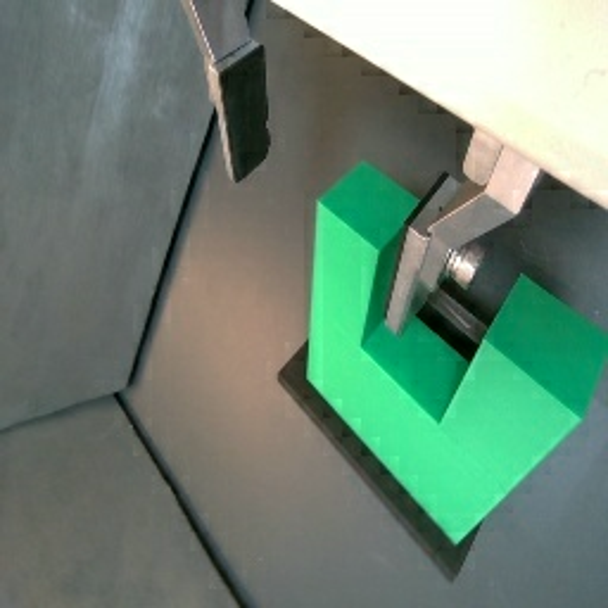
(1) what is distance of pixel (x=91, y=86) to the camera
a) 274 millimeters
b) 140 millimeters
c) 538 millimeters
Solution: a
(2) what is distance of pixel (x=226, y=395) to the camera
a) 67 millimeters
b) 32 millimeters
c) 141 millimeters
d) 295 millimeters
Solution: d
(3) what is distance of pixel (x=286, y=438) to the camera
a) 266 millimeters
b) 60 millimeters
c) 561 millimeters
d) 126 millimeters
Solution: a
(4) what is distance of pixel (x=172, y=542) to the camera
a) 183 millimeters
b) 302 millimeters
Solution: b
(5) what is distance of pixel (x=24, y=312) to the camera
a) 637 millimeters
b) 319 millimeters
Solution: b
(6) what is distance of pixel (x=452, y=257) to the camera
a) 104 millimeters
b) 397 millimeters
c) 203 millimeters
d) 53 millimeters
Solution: a
